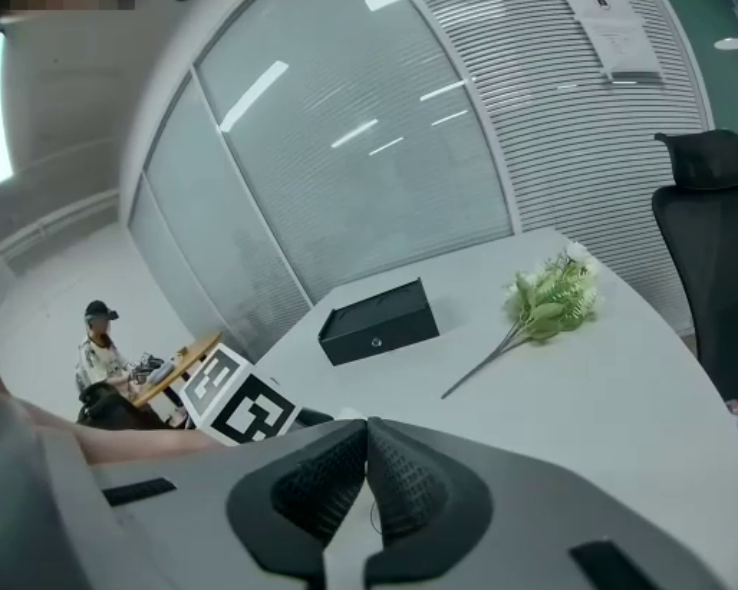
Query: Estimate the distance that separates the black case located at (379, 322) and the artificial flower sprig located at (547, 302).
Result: Around 0.292 meters.
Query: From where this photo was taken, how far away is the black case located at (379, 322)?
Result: Roughly 0.425 meters from the viewpoint.
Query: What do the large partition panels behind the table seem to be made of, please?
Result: Glass, with blinds
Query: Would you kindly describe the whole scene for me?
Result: A gripper with dark, textured fingers reaches over a pale table in an office-like room, where a dark box and a sprig of white flowers with green leaves are lying. A cube with black-and-white square markers is on the left near an arm, and a person in a dark cap is at a wooden table in the background. Partition panels with blinds stand behind the table, and a black office chair is on the right.
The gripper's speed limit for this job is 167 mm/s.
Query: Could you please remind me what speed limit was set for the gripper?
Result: The gripper's speed limit is set at 167 mm/s.
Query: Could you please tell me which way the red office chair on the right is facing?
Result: The office chair on the right is actually black rather than red, and it appears to face the table.
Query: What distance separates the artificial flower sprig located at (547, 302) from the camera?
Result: The depth is 0.272 meters.
